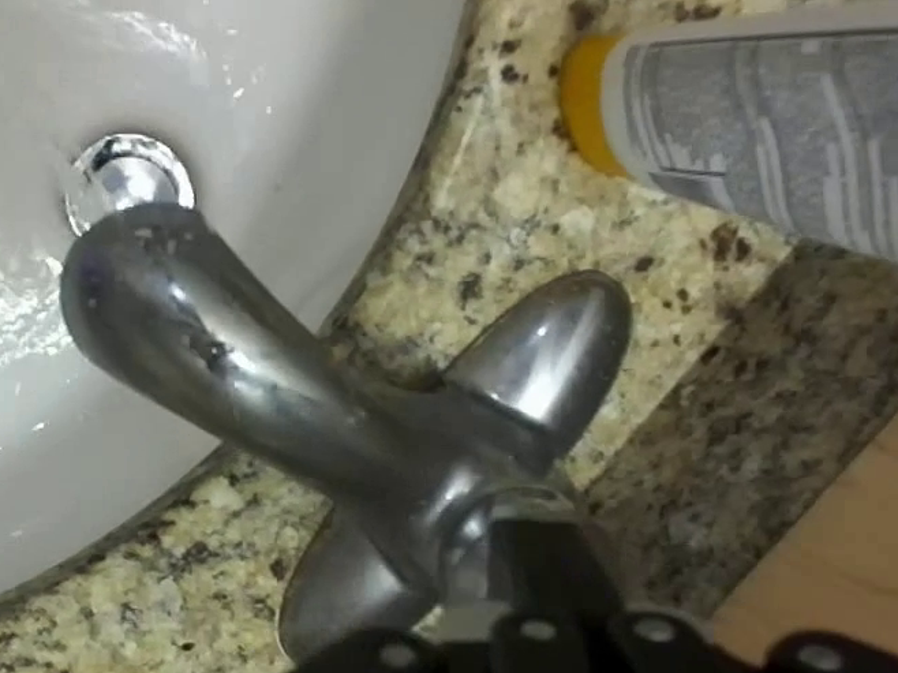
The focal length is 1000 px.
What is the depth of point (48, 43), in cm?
26.4
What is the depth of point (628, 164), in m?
0.255
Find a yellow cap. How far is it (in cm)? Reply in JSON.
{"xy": [579, 75], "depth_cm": 26.6}
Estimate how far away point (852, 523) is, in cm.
24.9
